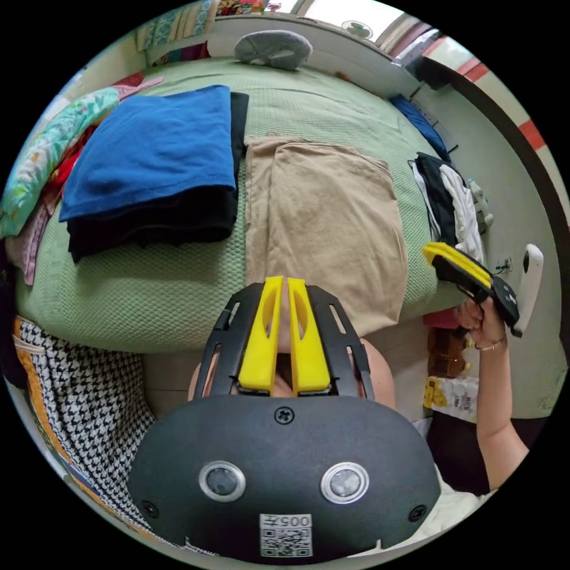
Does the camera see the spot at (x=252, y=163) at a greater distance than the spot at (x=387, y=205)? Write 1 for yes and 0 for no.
0
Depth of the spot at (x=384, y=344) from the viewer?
around 0.898 meters
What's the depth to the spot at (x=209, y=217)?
around 0.169 meters
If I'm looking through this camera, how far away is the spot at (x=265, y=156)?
around 0.237 meters
